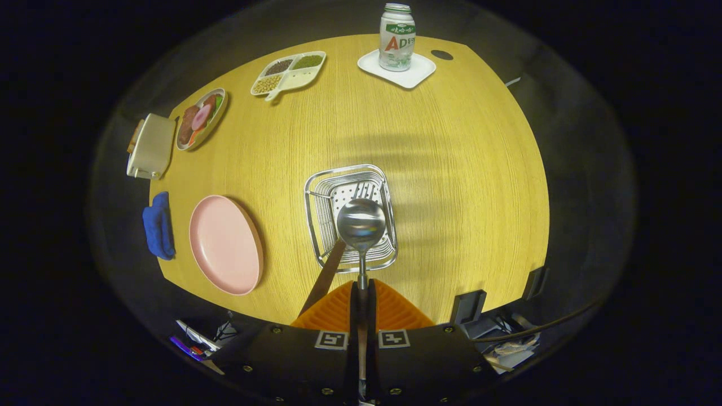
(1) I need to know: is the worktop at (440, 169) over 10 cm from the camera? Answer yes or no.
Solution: Yes.
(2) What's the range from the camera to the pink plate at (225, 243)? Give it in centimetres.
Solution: 27.7 cm.
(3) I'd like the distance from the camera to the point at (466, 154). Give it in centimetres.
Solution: 23.5 cm.
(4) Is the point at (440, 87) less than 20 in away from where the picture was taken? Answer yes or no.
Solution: Yes.
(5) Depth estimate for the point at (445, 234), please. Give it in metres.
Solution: 0.241 m.
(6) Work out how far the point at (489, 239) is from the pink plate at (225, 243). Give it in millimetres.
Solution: 457 mm.
